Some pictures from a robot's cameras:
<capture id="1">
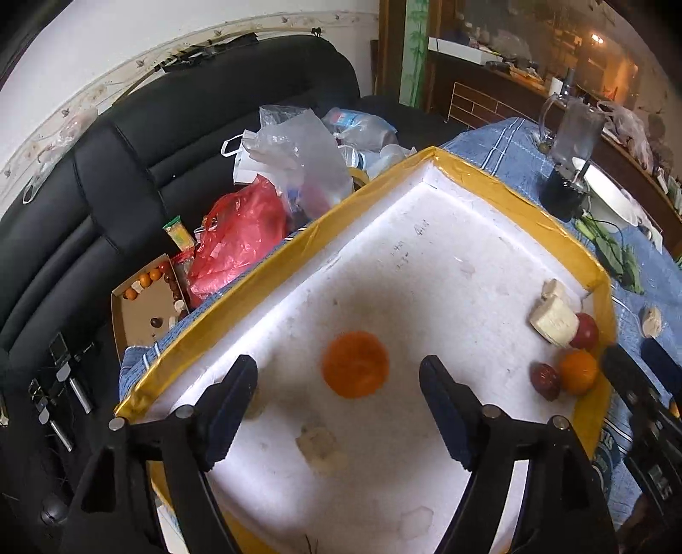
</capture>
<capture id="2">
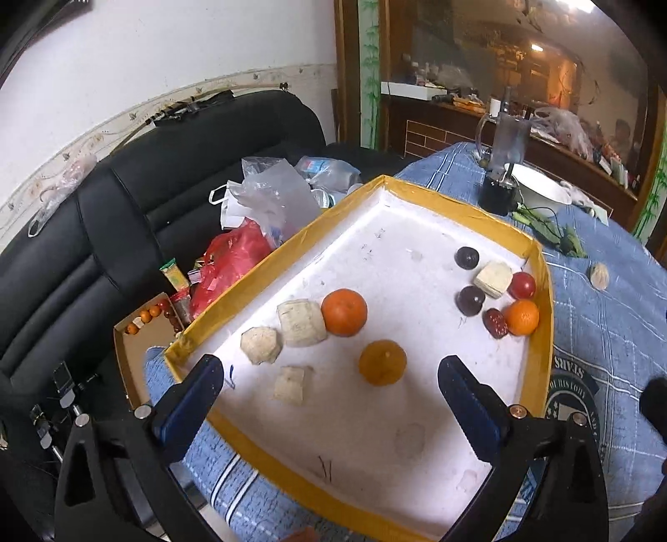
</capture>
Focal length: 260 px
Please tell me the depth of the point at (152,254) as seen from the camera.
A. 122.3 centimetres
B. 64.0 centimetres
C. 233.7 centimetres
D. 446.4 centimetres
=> B. 64.0 centimetres
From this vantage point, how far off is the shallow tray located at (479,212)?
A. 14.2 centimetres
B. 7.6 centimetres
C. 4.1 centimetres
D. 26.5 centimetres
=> D. 26.5 centimetres
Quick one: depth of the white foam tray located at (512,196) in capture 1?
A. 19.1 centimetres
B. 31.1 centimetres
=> A. 19.1 centimetres
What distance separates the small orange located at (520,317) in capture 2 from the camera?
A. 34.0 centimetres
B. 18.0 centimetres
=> B. 18.0 centimetres
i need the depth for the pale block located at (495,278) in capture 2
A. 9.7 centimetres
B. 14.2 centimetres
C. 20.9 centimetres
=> C. 20.9 centimetres
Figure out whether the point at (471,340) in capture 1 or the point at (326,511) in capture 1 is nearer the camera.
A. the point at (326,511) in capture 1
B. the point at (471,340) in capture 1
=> A. the point at (326,511) in capture 1
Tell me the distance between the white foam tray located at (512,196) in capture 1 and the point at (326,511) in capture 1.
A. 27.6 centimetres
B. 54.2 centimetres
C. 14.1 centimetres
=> A. 27.6 centimetres
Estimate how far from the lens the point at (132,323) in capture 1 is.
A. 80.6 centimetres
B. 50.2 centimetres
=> B. 50.2 centimetres
